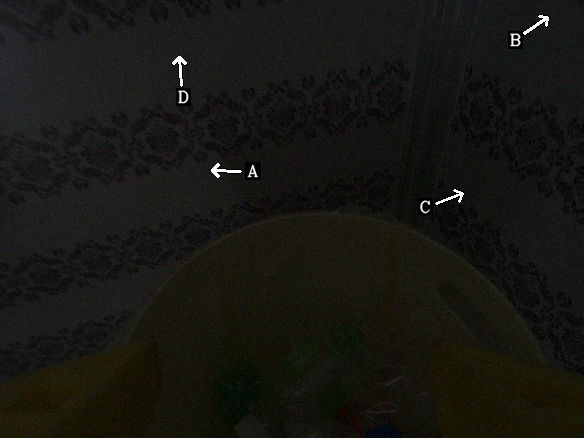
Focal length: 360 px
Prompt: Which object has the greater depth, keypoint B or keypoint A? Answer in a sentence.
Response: For keypoint B versus keypoint A, the deeper object is keypoint A.

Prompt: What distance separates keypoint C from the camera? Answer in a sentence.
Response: Relative to the camera, keypoint C sits at a depth of 15.7 inches.

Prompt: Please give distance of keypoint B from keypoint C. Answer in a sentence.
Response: The 3D distance between keypoint B and keypoint C comes to 7.2 inches.

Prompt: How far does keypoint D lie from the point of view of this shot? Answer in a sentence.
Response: Measured from the camera, keypoint D is 12.0 inches away.

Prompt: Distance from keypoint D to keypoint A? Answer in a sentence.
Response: The distance from keypoint A to keypoint D is 4.6 inches.

